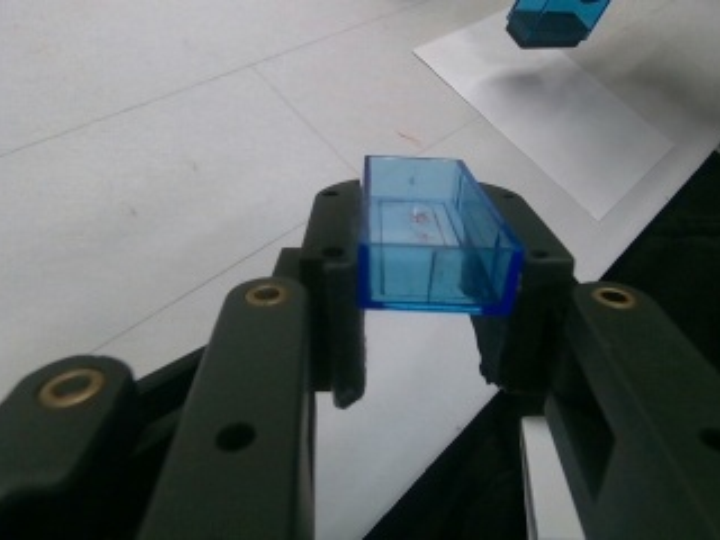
Is the distance from the camera to the spot at (617, 250) greater than the distance to the spot at (642, 363)? Yes or no?
Yes
How far off is the spot at (664, 91) from whoever took this picture?
33.7 cm
Tell me if the spot at (273, 167) is beyond 40 cm from the camera. Yes or no?
No
